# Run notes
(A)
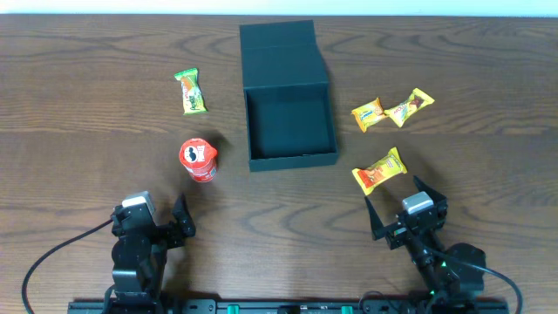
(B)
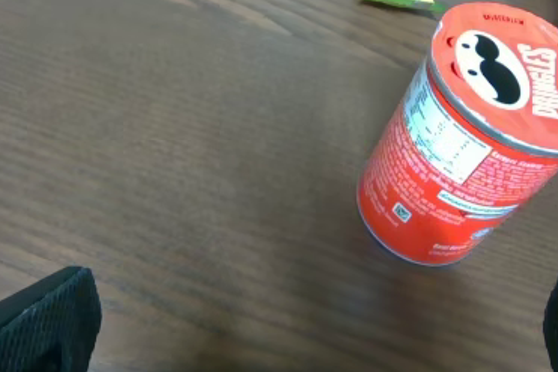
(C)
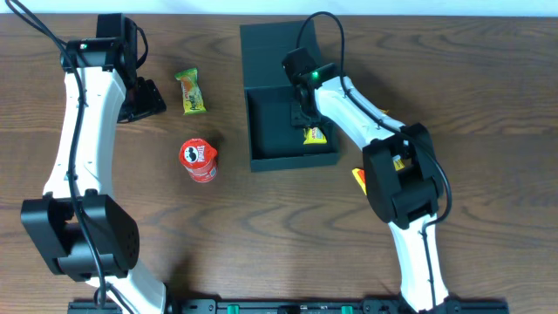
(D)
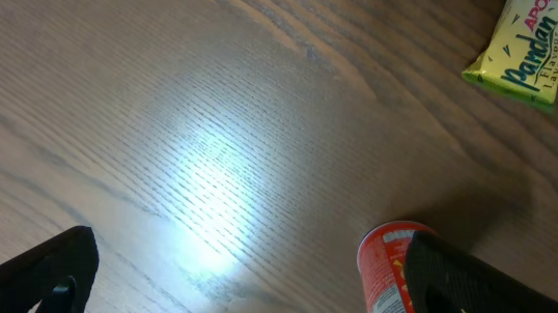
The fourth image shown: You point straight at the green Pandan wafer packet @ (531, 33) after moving 0.164 m to the right and 0.036 m up.
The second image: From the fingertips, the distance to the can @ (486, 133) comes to 0.090 m.
